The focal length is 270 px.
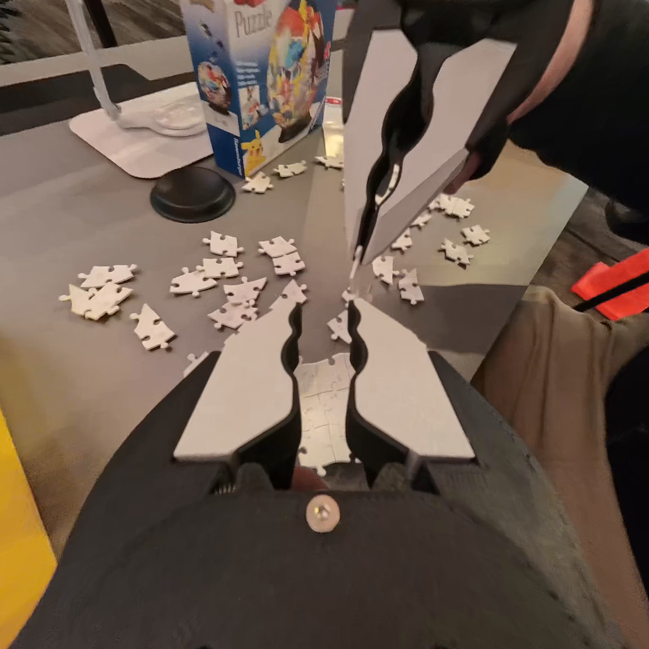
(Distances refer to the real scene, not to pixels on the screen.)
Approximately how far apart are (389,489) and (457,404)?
0.03 m

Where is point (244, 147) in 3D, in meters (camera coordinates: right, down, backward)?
(-0.092, -0.203, -0.312)

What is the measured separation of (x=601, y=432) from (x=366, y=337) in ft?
0.92

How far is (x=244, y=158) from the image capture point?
1.052ft

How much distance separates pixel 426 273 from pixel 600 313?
58.51 inches

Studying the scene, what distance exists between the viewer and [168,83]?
43.4 cm

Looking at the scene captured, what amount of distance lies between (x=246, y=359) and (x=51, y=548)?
187mm

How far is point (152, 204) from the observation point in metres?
0.30

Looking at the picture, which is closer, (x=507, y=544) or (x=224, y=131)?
(x=507, y=544)

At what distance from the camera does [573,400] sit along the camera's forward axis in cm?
26.8

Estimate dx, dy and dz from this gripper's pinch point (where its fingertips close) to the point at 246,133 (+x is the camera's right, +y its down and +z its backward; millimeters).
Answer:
(-87, -202, -159)

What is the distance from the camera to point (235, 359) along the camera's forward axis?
90mm

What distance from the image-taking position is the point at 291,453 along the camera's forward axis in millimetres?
75

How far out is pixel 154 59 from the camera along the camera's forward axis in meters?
0.47

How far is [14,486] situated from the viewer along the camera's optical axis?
0.16 metres

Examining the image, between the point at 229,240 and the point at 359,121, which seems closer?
the point at 359,121

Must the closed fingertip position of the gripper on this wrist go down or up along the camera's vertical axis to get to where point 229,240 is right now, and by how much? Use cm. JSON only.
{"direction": "up", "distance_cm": 7.9}

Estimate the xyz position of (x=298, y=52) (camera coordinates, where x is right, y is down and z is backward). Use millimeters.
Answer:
(-30, -309, -310)

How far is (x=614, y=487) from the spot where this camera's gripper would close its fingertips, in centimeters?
27.5

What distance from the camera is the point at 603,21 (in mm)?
153

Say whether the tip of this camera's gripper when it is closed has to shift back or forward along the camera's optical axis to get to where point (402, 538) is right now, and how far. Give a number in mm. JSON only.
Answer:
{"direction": "back", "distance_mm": 97}

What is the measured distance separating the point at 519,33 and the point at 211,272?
0.25 m

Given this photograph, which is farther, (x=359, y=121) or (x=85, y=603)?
(x=359, y=121)

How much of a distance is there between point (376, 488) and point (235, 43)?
0.35 meters

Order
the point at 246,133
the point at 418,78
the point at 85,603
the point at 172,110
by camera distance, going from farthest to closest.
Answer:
the point at 172,110, the point at 246,133, the point at 418,78, the point at 85,603

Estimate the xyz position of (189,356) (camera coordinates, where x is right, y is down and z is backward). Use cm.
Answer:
(-10.8, 2.6, -21.9)

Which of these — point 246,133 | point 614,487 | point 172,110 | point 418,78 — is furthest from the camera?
point 172,110
